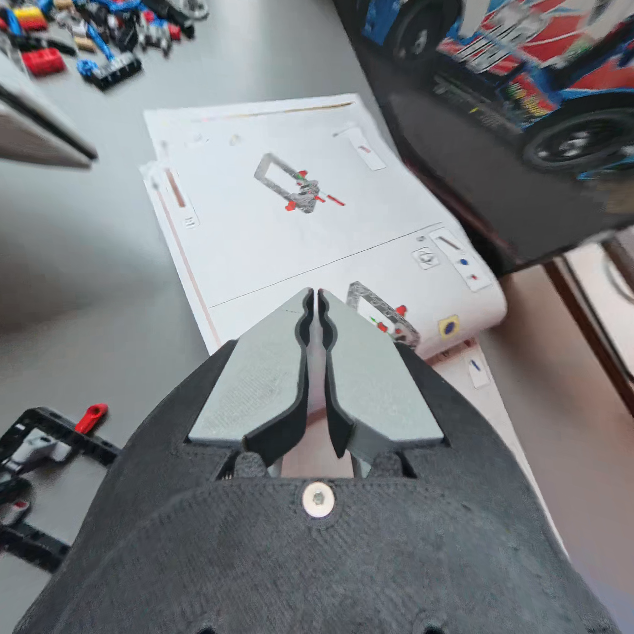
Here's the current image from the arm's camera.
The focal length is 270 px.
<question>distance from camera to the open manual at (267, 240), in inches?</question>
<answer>7.3 inches</answer>
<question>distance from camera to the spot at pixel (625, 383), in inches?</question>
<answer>10.3 inches</answer>
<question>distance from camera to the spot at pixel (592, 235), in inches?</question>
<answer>5.8 inches</answer>
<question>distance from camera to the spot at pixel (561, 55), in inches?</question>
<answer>5.5 inches</answer>
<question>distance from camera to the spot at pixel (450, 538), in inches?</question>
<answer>1.8 inches</answer>
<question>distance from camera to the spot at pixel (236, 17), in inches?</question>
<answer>9.7 inches</answer>
